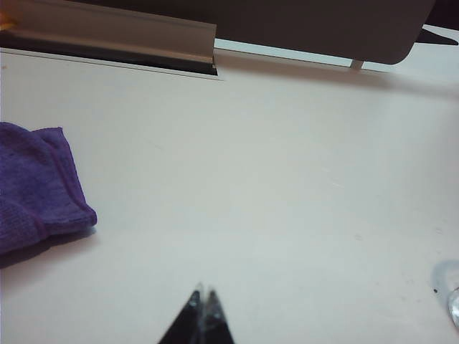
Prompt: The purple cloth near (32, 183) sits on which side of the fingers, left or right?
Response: Hmm, left.

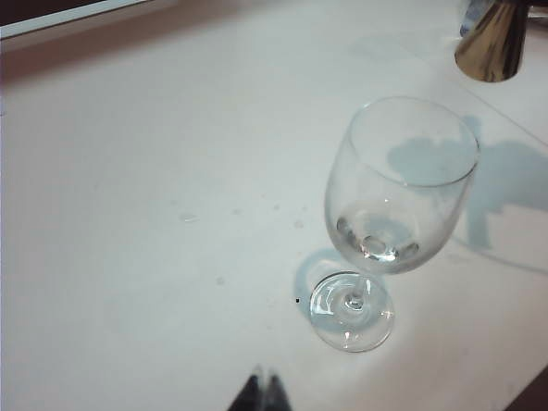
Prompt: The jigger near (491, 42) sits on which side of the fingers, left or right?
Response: Hmm, right.

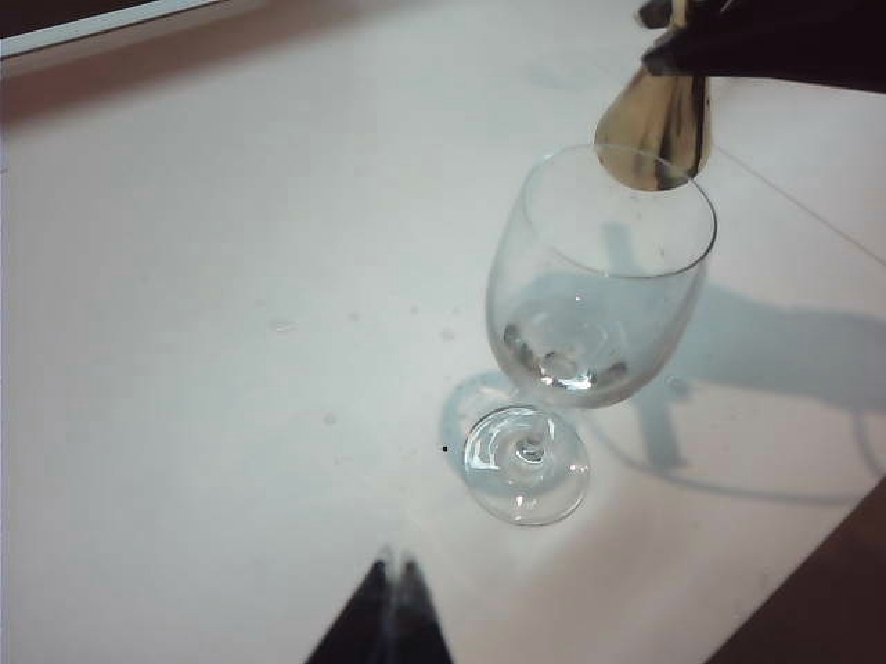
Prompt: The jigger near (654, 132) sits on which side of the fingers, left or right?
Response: Hmm, right.

